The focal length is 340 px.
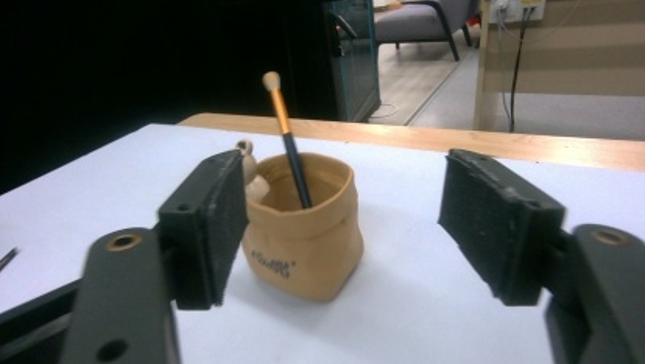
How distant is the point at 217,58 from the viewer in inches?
56.01

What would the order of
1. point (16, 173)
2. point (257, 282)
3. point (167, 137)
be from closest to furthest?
1. point (257, 282)
2. point (167, 137)
3. point (16, 173)

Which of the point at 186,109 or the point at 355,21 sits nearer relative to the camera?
the point at 186,109

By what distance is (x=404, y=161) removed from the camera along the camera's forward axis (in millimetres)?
362

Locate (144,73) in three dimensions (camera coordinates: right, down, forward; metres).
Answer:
(-0.667, -0.405, 1.257)

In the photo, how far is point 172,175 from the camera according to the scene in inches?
16.71

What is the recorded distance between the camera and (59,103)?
1.029 metres

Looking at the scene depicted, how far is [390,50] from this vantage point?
3.836 m

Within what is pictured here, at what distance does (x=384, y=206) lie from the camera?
30.2 centimetres

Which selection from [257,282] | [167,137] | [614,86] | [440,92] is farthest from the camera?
[440,92]

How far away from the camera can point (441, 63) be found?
3.116 metres

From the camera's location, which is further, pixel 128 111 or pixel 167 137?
pixel 128 111

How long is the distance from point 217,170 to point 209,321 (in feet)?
0.566

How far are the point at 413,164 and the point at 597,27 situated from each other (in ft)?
4.081

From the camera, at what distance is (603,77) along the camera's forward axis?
1197mm

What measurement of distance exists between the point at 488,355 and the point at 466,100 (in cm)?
233.7

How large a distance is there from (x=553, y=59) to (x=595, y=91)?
187 mm

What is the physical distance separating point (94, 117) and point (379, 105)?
5.412ft

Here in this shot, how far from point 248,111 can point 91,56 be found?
2.087ft

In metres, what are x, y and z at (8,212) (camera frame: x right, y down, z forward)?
(-0.382, 0.037, 0.406)

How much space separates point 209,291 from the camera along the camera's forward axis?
77 millimetres

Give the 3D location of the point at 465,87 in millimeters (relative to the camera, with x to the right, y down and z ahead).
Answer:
(1025, -679, 2440)
